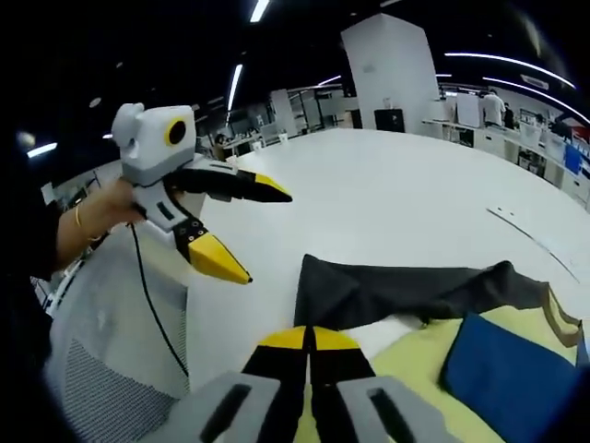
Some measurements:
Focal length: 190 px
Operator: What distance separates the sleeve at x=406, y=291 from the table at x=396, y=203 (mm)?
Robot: 220 millimetres
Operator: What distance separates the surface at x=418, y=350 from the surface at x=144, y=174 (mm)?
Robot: 290 millimetres
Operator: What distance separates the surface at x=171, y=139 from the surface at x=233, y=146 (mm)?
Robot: 5078 millimetres
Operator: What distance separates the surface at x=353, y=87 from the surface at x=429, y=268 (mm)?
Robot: 3604 millimetres
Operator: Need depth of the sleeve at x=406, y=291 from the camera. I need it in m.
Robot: 0.183 metres
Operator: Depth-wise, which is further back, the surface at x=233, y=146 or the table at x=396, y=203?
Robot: the surface at x=233, y=146
